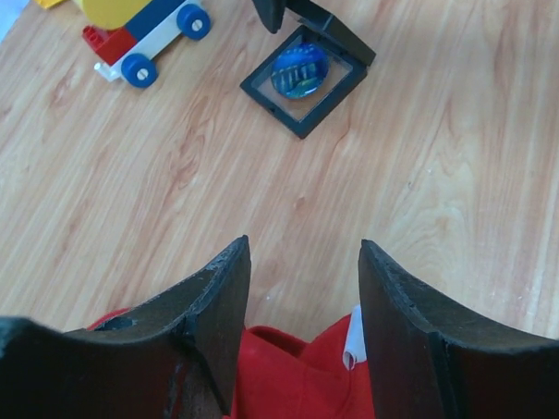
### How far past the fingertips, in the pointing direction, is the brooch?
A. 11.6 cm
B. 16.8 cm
B. 16.8 cm

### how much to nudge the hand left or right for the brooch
Left 0.5 cm.

